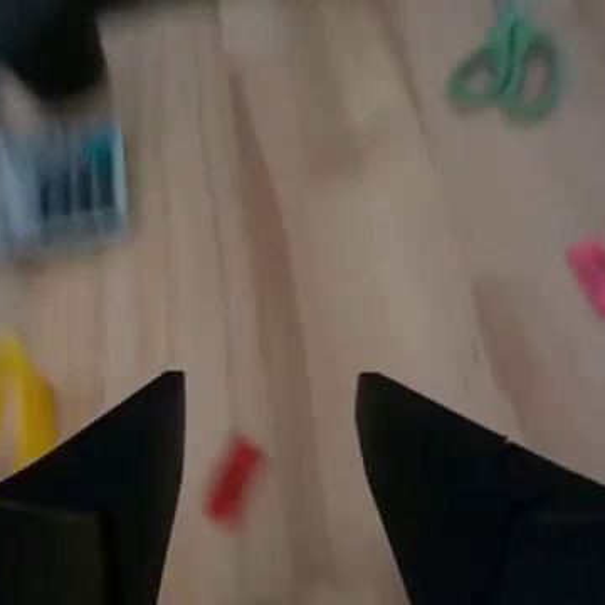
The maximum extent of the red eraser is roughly 5.4 cm.
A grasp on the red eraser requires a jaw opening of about 2.6 cm.
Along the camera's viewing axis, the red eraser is 33.4 cm out.
